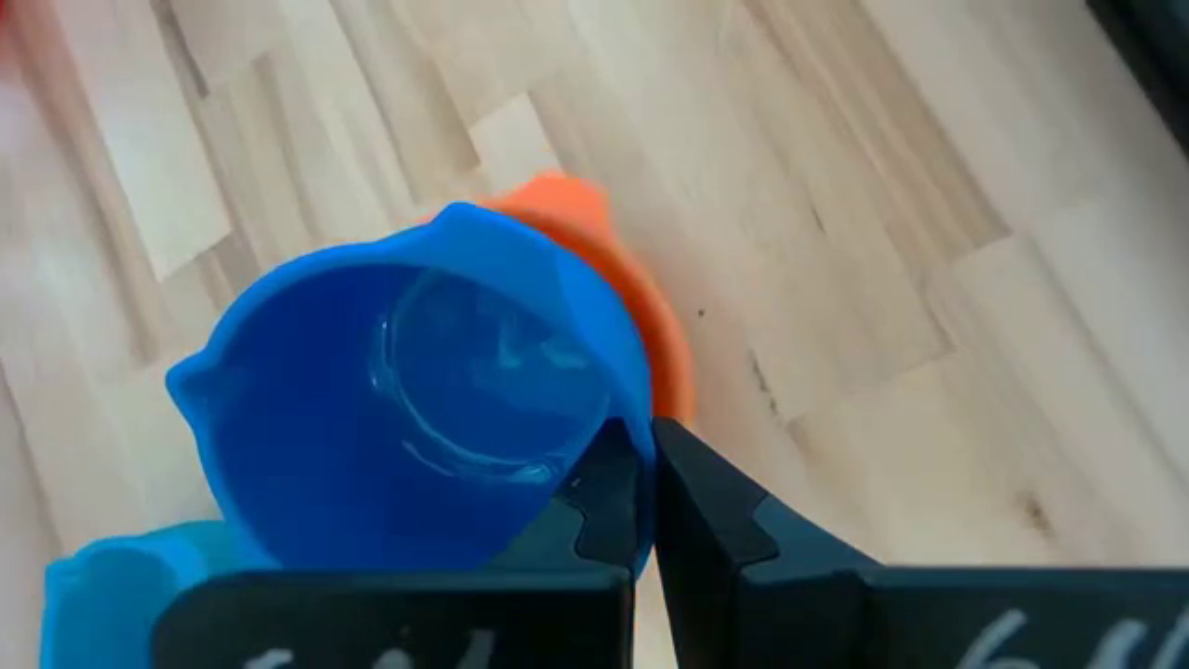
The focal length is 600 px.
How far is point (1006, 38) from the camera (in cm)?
14.8
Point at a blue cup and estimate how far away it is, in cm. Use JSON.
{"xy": [405, 381], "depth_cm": 13.6}
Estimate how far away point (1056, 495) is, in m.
0.14
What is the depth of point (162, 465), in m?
0.23
